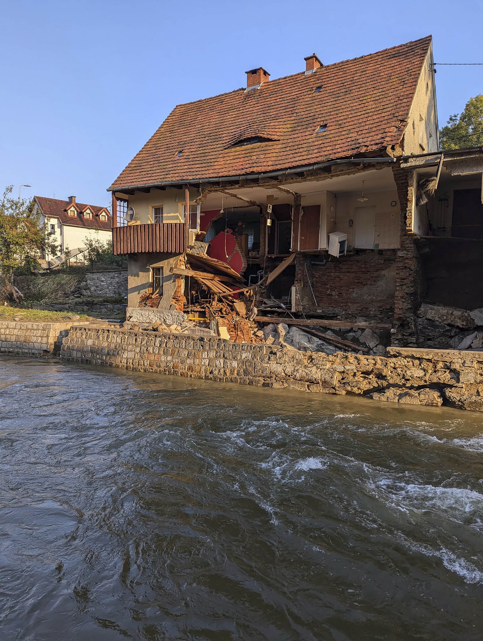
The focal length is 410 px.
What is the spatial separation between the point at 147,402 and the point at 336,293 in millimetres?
9448

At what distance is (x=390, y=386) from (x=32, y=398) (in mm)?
9053

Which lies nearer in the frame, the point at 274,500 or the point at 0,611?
the point at 0,611

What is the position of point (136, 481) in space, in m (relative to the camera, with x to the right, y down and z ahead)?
(-1.49, 2.28, 5.81)

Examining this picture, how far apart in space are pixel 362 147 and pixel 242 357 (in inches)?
305

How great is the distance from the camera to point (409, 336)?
13562 millimetres

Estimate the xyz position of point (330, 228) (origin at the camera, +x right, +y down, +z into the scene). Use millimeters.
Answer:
(3590, -3722, 16547)

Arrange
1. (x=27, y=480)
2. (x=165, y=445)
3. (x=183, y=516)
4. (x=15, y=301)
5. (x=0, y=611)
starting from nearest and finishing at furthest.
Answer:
(x=0, y=611) < (x=183, y=516) < (x=27, y=480) < (x=165, y=445) < (x=15, y=301)

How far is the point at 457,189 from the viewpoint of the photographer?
15570mm

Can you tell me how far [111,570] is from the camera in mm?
4020

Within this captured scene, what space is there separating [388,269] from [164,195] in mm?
10414

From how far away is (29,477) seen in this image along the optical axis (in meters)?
5.96

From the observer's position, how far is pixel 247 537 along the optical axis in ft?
15.0

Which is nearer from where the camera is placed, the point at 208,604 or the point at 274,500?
the point at 208,604

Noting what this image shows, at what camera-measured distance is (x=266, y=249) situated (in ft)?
60.6

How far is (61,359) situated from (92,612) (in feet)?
45.4

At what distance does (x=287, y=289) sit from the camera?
19.5 meters

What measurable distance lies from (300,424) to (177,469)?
3060mm

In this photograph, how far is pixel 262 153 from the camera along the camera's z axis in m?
16.2

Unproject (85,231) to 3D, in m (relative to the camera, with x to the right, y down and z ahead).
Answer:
(-15.55, -8.92, 41.00)

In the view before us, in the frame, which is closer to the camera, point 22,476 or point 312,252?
point 22,476

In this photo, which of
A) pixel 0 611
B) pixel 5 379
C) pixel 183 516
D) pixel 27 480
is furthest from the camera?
pixel 5 379

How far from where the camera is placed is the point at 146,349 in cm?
1420
